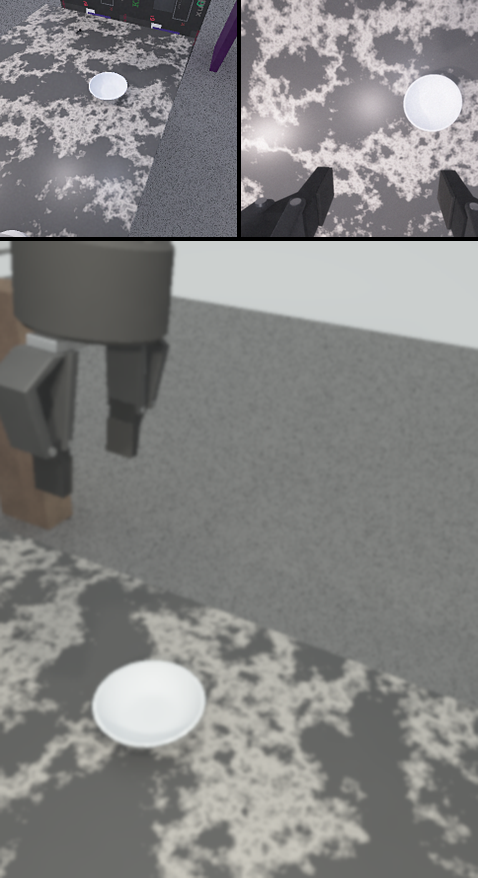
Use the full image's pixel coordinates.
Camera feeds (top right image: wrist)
How much does the wrist need to advance for the fingertips to be even with the bowl?
=> ~29.9 cm
Tell me whether the bowl is left or right of the end effector.
=> right
